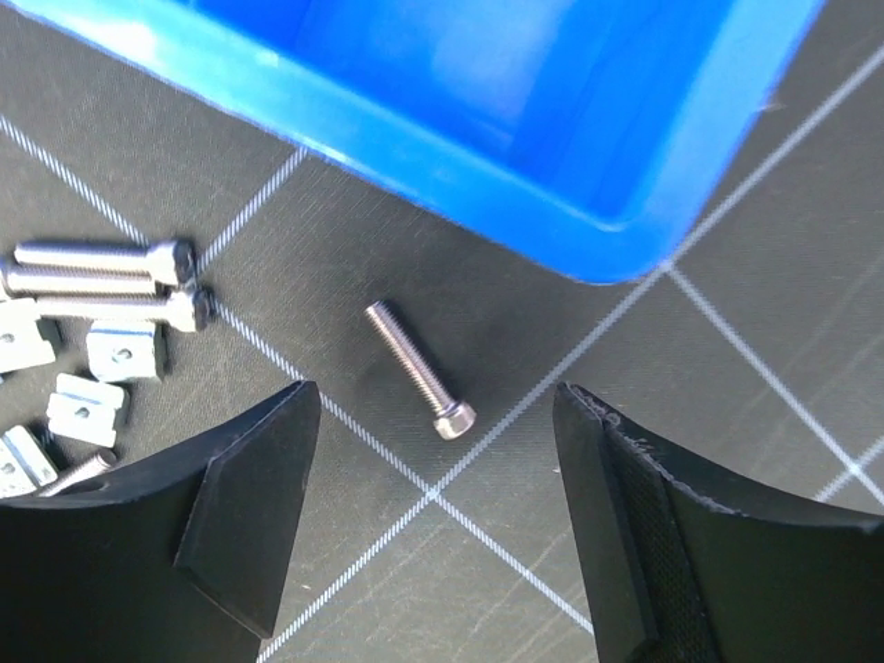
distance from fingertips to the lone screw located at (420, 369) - 2.5 cm
